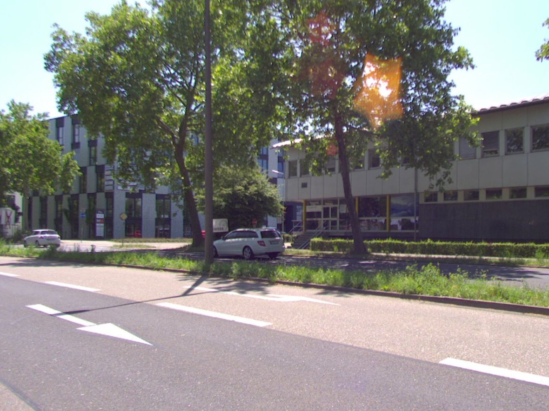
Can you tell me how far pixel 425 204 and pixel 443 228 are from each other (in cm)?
209

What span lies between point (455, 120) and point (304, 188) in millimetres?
19787

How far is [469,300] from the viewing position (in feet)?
27.1

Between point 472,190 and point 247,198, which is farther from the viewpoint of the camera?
point 247,198

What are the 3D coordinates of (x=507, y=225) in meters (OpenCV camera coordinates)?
(14.08, 1.13, 26.54)

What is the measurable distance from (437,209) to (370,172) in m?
6.07

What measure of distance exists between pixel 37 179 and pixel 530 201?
53.7m

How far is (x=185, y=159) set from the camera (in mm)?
37088

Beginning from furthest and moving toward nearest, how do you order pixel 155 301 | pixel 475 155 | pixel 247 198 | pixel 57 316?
pixel 247 198 > pixel 475 155 > pixel 155 301 > pixel 57 316

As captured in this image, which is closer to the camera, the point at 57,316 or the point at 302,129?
the point at 57,316

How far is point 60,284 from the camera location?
13.6 meters

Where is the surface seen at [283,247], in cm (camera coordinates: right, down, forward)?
(47, 188, 2120)

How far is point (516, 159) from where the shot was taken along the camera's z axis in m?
25.8

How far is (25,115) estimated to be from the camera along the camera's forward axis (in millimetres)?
63519

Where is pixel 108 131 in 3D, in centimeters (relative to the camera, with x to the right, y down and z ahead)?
(-1078, -471, 3249)

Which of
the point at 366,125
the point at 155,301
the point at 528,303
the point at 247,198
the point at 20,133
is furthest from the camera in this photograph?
the point at 20,133

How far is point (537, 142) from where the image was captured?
28162 millimetres

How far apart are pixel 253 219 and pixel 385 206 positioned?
1478 centimetres

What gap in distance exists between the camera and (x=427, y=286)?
9.29 m

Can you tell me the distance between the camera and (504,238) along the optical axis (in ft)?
87.4

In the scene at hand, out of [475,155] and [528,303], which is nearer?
[528,303]

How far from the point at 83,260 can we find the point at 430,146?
16.0 m

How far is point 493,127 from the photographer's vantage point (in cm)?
2702
